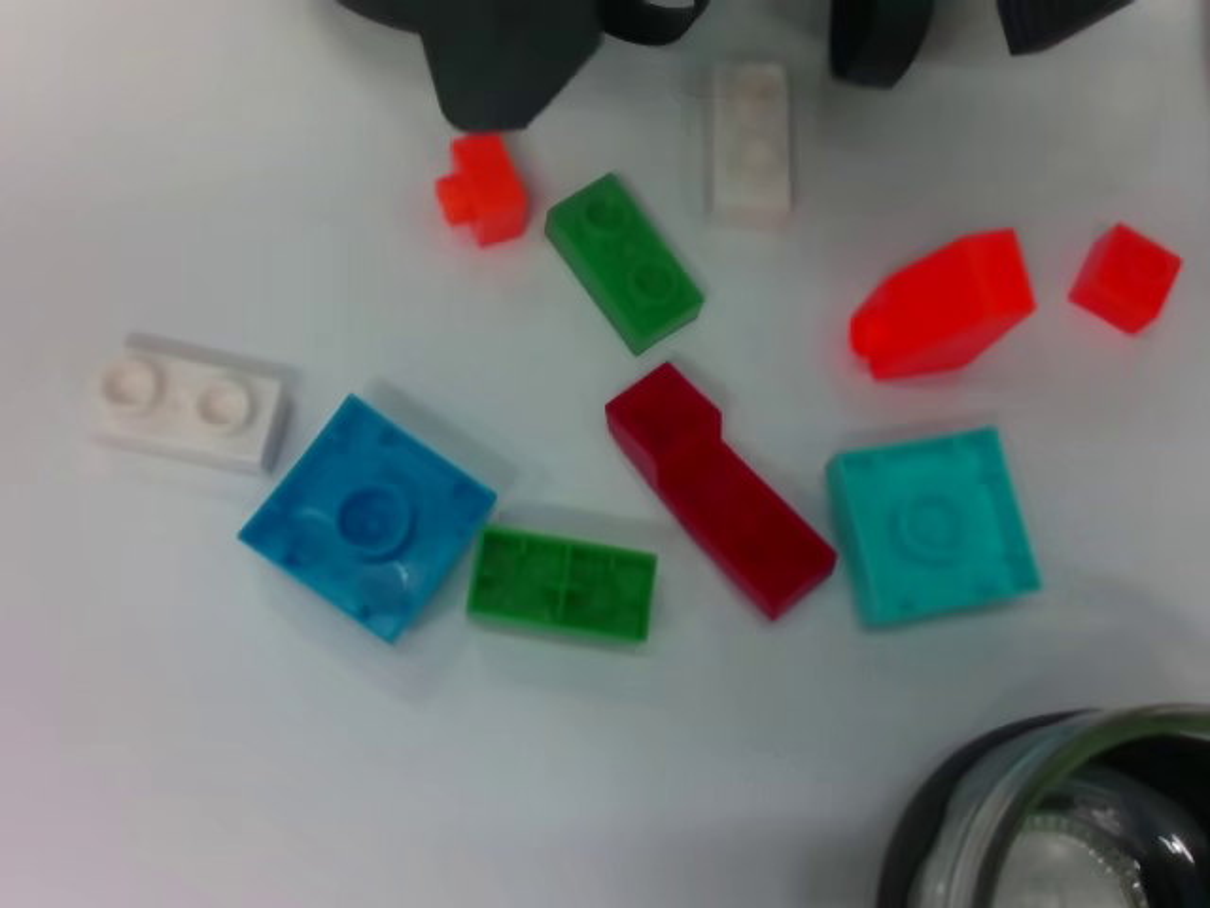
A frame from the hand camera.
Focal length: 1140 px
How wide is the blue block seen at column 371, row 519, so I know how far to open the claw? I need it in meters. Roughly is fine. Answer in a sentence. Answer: The estimated width of the blue block seen at column 371, row 519 is 0.03 m.
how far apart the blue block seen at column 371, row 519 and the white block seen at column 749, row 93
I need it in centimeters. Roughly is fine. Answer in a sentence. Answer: The direct distance between the blue block seen at column 371, row 519 and the white block seen at column 749, row 93 works out to 12 cm.
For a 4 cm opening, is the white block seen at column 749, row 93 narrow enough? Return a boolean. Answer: True
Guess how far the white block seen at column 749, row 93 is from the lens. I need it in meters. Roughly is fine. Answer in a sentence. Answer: The estimated depth of the white block seen at column 749, row 93 from the camera is 0.24 m.
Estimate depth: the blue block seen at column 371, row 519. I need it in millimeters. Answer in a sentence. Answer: In camera coordinates, the blue block seen at column 371, row 519 has a depth of 206 mm.
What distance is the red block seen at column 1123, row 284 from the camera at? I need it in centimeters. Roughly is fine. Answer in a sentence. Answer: Along the camera's viewing axis, the red block seen at column 1123, row 284 is 23 cm out.
